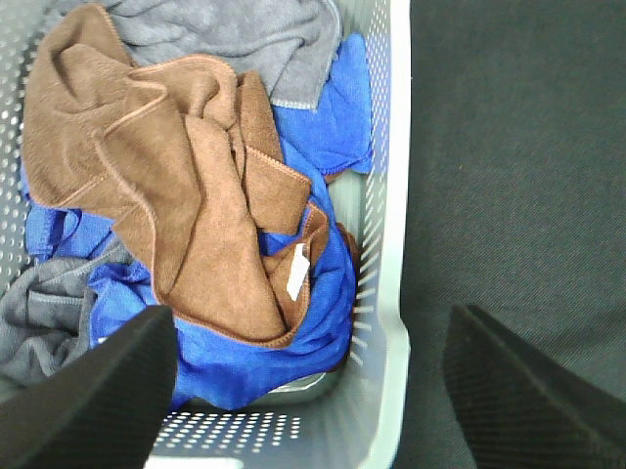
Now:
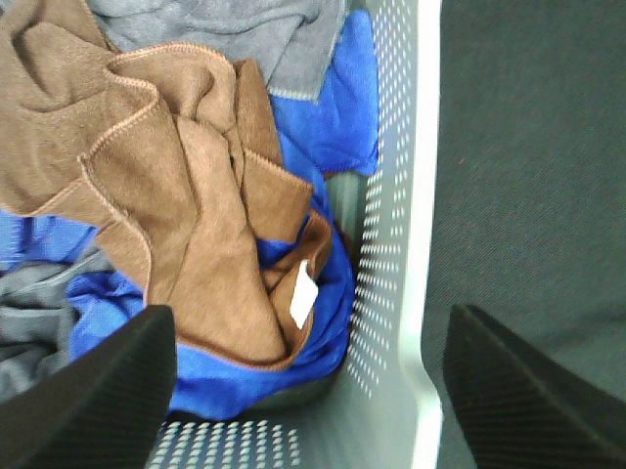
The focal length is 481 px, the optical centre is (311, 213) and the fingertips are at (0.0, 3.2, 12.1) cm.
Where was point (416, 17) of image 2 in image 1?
[389, 32]
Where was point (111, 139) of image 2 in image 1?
[123, 126]
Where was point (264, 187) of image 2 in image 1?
[264, 179]
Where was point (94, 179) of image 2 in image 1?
[106, 155]
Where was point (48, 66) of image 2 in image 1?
[79, 78]
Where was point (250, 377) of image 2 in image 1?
[257, 364]
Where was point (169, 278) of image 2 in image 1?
[176, 258]
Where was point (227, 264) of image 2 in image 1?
[230, 249]
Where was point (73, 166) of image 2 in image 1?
[97, 164]
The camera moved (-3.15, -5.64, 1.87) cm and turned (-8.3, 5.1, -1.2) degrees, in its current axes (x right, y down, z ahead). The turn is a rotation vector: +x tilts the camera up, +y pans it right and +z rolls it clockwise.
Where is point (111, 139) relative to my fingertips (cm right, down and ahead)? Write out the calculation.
Match in image 1: (123, 126)
Lens distortion: small
Without the rotation = (123, 126) rotated by (8.3, -5.1, 1.2) degrees = (66, 41)
Disparity in y = 41 - 139 = -98 px
Pixels from centre = 41 - 213 = -172 px
Depth = (focal length * move down - pixels from centre * move ahead) / disparity = (481 * (-5.64) - (-172) * 1.87) / (-98) = (-2712.84 - (-321.64)) / (-98) = -2391.2 / (-98) = 24.4 cm
Right of the camera ≈ -10.0 cm
Down from the camera ≈ -3.7 cm
From the fingertips = (right, down, depth) - fingertips = (-10.0, -3.7, 24.4) - (0.0, 3.2, 12.1) = (-10.0, -6.9, 12.3) cm
If I closed now, would that point be between the fingertips? no
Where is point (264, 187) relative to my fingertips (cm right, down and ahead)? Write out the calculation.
Match in image 1: (264, 179)
Lens distortion: small
Without the rotation = (264, 179) rotated by (8.3, -5.1, 1.2) degrees = (220, 105)
Disparity in y = 105 - 187 = -82 px
Pixels from centre = 105 - 213 = -108 px
Depth = (focal length * move down - pixels from centre * move ahead) / disparity = (481 * (-5.64) - (-108) * 1.87) / (-82) = (-2712.84 - (-201.96)) / (-82) = -2510.88 / (-82) = 30.6 cm
Right of the camera = (x - centre x) * depth / focal length = (264 - 311) * 30.6 / 481 = -3.0 cm
Down from the camera = (y - centre y) * depth / focal length = (187 - 213) * 30.6 / 481 = -1.7 cm
From the fingertips = (right, down, depth) - fingertips = (-3.0, -1.7, 30.6) - (0.0, 3.2, 12.1) = (-3.0, -4.9, 18.5) cm
If I closed now, would that point be between the fingertips? no
